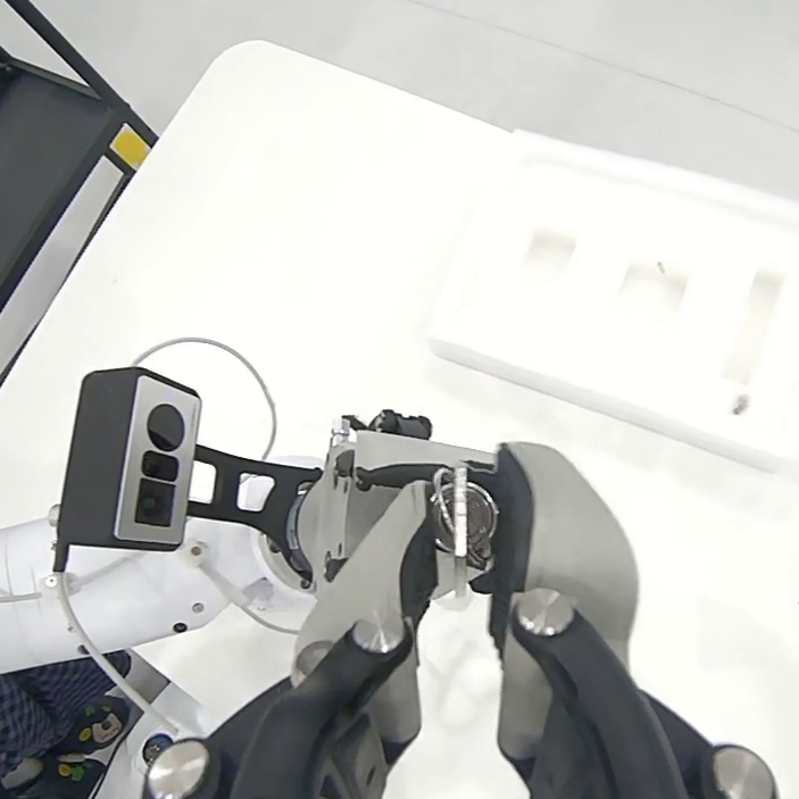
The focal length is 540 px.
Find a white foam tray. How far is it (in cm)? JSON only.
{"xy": [682, 305], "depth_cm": 42.9}
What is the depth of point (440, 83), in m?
1.197
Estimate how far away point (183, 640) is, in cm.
48.6
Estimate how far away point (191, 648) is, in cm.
48.4
